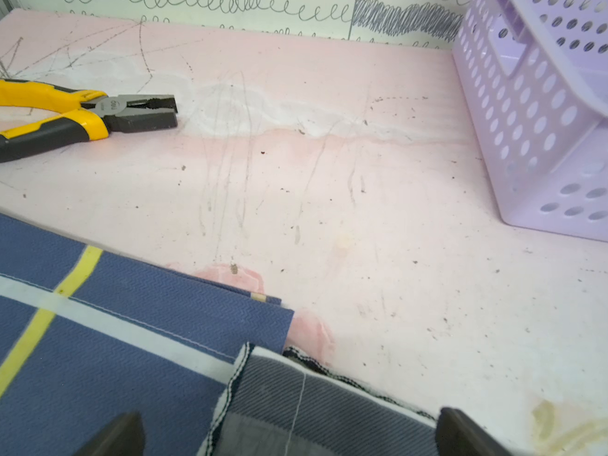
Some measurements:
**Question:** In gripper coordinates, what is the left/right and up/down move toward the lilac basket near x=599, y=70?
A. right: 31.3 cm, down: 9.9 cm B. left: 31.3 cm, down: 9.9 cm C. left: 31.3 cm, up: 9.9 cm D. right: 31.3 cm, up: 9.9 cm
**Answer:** D

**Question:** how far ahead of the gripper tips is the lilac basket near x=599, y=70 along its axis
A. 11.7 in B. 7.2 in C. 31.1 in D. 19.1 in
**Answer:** A

